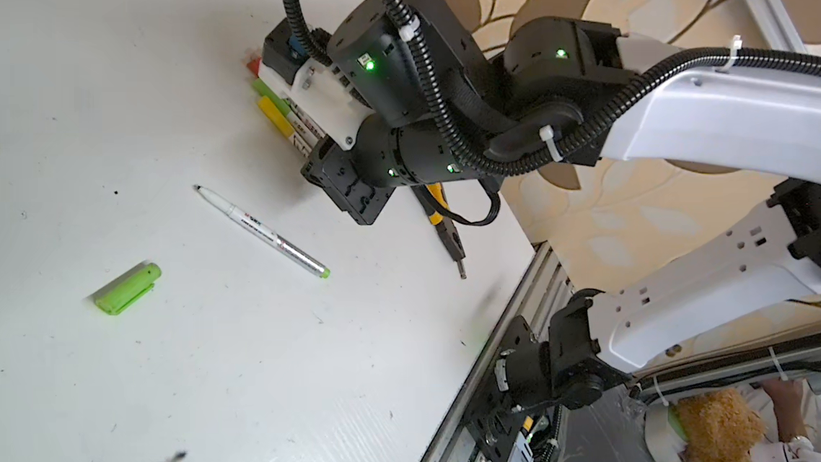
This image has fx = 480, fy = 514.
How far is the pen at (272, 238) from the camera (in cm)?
39.4
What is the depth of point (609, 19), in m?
0.692
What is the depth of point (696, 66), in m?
0.274
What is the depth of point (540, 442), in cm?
58.4
